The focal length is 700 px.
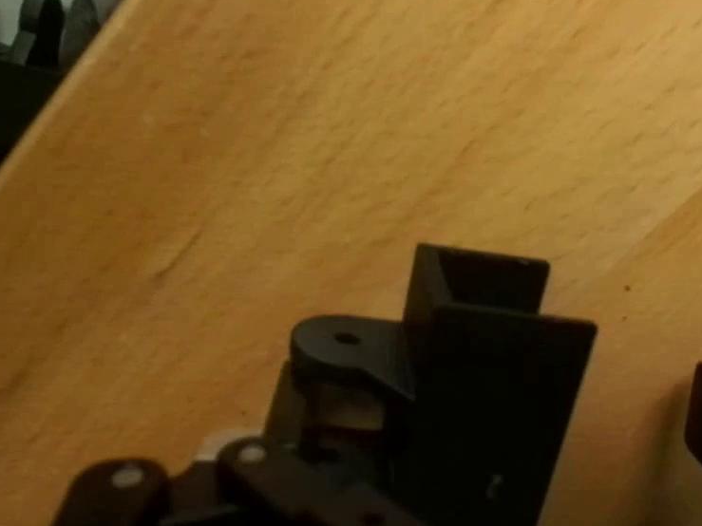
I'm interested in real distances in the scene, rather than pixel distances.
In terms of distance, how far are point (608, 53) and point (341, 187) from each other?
2.41 inches

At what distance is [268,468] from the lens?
110mm

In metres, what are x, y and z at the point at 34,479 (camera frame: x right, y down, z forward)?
(-0.081, 0.056, 0.179)

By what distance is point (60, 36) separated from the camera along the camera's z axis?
0.902 ft

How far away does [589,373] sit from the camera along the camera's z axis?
0.551ft

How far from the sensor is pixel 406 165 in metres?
0.150

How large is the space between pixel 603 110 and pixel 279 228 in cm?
7.3

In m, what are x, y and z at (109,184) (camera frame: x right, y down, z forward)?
(-0.051, -0.017, 0.151)

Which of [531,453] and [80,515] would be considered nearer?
[80,515]

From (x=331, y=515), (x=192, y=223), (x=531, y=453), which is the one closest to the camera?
(x=331, y=515)

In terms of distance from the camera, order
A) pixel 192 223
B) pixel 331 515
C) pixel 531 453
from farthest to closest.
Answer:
pixel 192 223 > pixel 531 453 > pixel 331 515

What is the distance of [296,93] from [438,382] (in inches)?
2.57

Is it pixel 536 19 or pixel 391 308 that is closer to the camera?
pixel 536 19

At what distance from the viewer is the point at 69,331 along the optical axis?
164 millimetres

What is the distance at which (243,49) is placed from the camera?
0.142 m

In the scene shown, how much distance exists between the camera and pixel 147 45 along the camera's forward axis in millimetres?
142

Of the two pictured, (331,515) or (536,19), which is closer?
(331,515)

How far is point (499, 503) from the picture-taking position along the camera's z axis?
0.137 metres

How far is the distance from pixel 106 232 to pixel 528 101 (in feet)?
0.311

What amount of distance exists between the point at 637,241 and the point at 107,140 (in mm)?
118

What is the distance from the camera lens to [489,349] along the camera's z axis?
5.01 inches

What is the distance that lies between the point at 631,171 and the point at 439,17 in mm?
53

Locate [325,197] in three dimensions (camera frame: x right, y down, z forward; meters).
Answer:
(-0.005, -0.014, 0.152)
